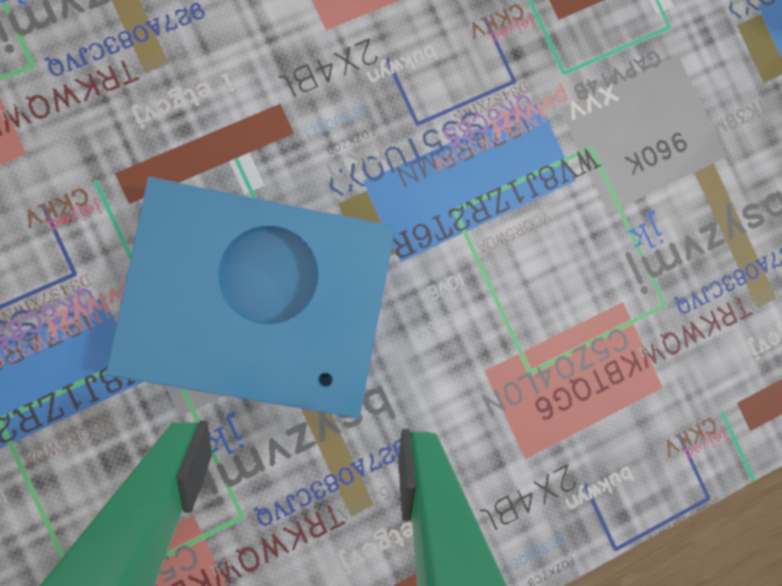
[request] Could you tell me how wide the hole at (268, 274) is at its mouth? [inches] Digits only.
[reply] 1.2
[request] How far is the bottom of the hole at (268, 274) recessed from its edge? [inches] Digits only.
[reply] 0.3
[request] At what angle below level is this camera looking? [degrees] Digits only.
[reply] 82
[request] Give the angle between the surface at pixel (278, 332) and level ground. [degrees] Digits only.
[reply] 0
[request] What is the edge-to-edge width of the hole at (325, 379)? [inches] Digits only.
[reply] 0.2
